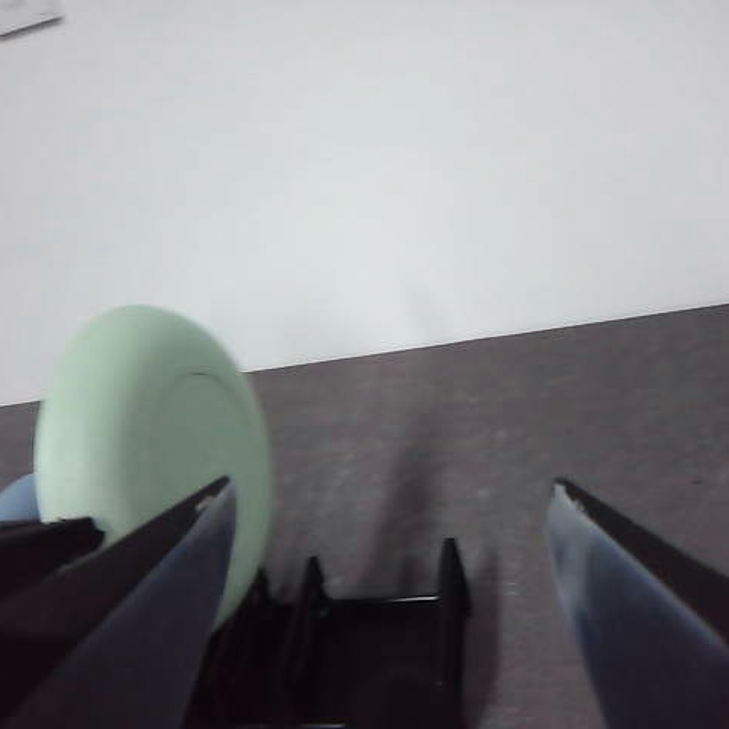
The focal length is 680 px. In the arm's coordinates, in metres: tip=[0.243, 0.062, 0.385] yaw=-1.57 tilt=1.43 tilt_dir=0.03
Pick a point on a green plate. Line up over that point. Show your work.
Green plate: at (149, 413)
Going straight down, the gripper lands: below the picture
Gap right in the picture ≈ -0.149 m
Gap up in the picture ≈ 0.203 m
Picture right, in the arm's axes = (cos(yaw), sin(yaw)) = (cos(-1.57), sin(-1.57)) = (0.001, -1.000)
Picture up, in the arm's axes = (-sin(yaw), cos(yaw)) = (1.000, 0.001)
Move = gap right · picture right + gap up · picture up = -0.149 · (0.001, -1.000) + 0.203 · (1.000, 0.001) = (0.203, 0.149) m
Target = tip + move = (0.243, 0.062) + (0.203, 0.149) = (0.446, 0.211) m
Length of the move = √(0.203² + 0.149²) = 0.252 m
Already lined up (within 0.02 m)? 0.252 ≥ 0.02, so no
